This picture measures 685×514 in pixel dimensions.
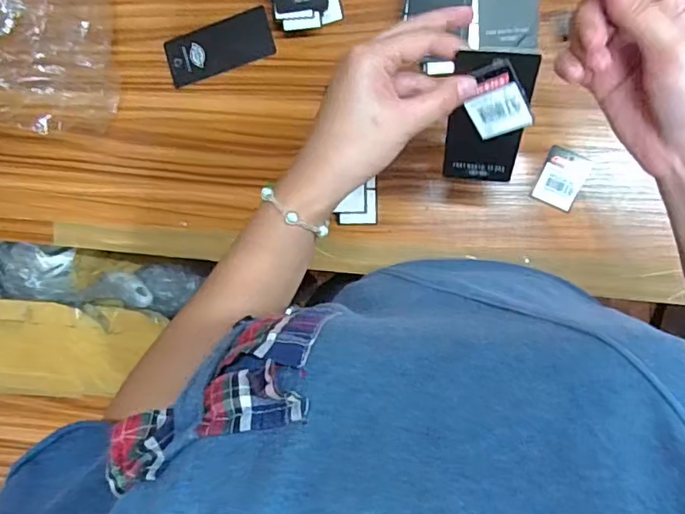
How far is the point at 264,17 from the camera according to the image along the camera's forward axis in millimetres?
505

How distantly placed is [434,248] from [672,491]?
1.106ft

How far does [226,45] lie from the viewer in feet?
1.69

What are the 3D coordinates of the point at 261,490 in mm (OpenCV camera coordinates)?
(-25, 72, 167)

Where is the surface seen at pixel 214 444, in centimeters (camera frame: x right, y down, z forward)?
(-4.2, 6.2, 17.9)

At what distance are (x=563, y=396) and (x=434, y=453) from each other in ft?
0.17

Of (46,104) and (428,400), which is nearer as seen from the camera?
(428,400)

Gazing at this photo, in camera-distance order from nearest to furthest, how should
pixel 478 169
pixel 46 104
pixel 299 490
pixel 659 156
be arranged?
pixel 299 490, pixel 659 156, pixel 478 169, pixel 46 104

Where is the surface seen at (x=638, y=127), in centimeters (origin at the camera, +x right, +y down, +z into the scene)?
(16.4, -7.2, 28.7)

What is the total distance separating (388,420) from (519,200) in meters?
0.34

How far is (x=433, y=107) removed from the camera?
30.7 cm

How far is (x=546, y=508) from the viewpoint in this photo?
16.6 centimetres

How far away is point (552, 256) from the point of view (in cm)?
47.0

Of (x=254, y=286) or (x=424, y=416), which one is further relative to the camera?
(x=254, y=286)

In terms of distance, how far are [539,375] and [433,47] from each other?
0.20 meters

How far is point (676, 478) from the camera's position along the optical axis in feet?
0.53

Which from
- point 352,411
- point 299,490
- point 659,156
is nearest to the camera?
point 299,490

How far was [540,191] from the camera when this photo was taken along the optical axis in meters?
0.47

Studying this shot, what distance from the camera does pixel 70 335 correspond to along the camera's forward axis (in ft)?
1.87

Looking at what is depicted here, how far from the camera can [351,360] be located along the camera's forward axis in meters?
0.20

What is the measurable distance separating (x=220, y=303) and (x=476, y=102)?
202 mm

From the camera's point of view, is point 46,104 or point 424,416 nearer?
point 424,416

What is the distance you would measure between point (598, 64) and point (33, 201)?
21.27 inches
